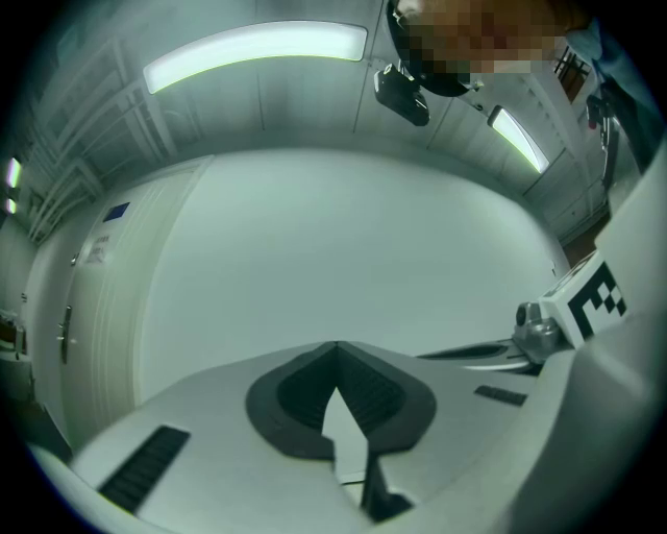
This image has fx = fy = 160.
Tell me which of the spot at pixel column 406, row 335 and the spot at pixel column 339, row 210 is more distant from the lens.
the spot at pixel column 339, row 210

Length of the straight line joining the spot at pixel column 248, row 348 and the spot at pixel column 252, row 312?
about 95 mm

Which of these is closer to the viewer: the spot at pixel column 282, row 200 or the spot at pixel column 417, row 328?
the spot at pixel column 417, row 328

How far away does the spot at pixel column 400, row 315 sit from the point where this was shot?
about 434 mm

Tell me how far into the scene the spot at pixel column 248, row 348 sits, measured from the camera.
about 341 mm

Find the depth of the spot at pixel column 252, row 312.
about 382 mm

